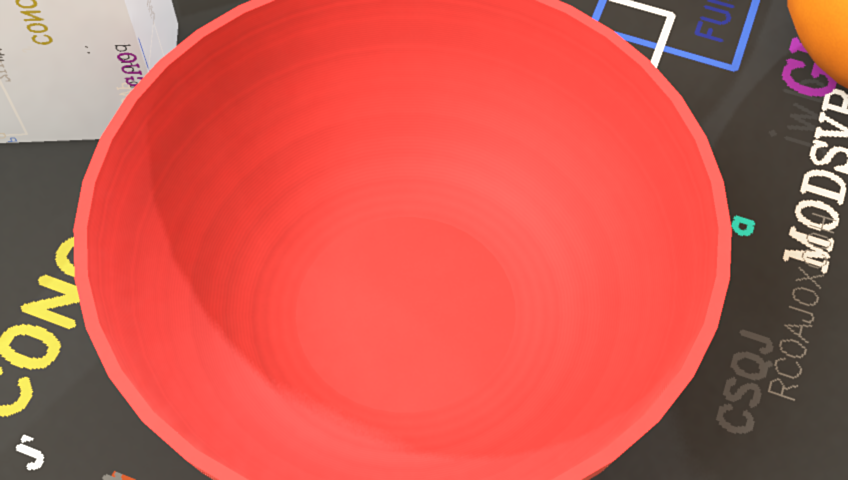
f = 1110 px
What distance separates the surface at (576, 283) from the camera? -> 30.5 cm
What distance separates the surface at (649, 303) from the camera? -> 28.2 cm
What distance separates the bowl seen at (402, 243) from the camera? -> 31.8 cm
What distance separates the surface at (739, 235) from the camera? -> 32.4 cm
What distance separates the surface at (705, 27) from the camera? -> 36.6 cm
